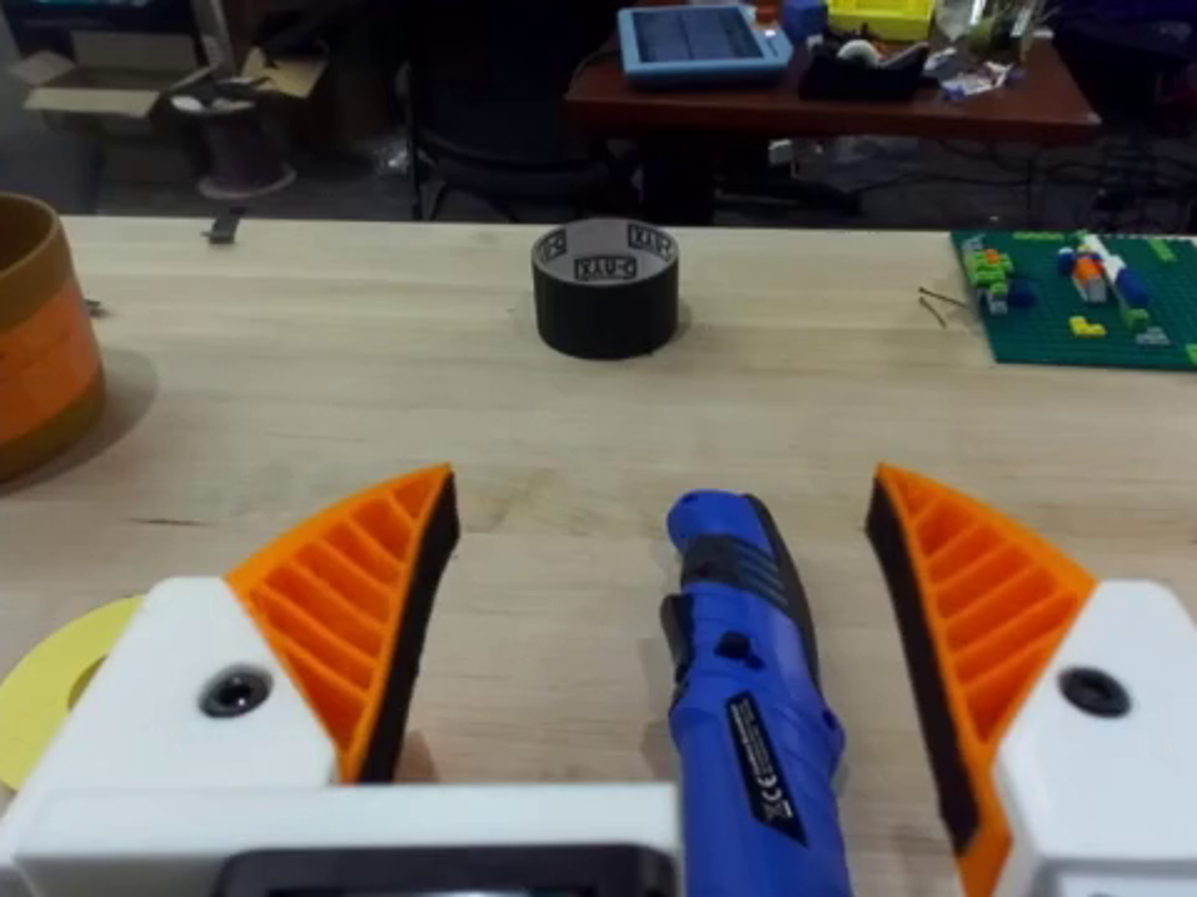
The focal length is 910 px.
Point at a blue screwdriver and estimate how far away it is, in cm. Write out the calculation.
Location: (741, 673)
Edges: (672, 700), (821, 690)
Apparent span = sqrt((821 - 672)^2 + (700 - 690)^2) = 149 px
True span ≈ 5.0 cm
Depth = focal length * true span / apparent span = 910 * 5.0 / 149 = 30.5 cm
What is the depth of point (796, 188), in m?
2.774
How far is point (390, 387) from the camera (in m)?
0.499
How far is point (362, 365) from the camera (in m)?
0.515
